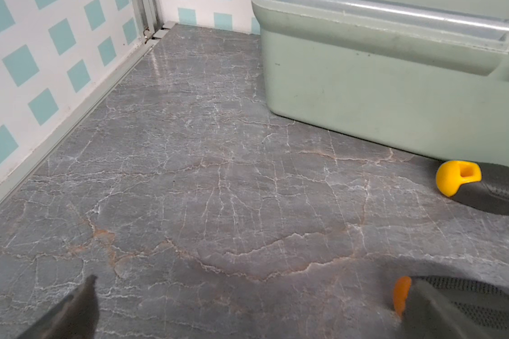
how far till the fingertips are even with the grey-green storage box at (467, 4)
About 114 mm, forward only.
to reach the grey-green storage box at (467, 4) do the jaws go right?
yes
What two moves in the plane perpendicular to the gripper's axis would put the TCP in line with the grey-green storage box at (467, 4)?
Go 118 mm right and 73 mm up.
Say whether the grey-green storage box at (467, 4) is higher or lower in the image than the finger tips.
In the image, the grey-green storage box at (467, 4) appears higher than the finger tips.
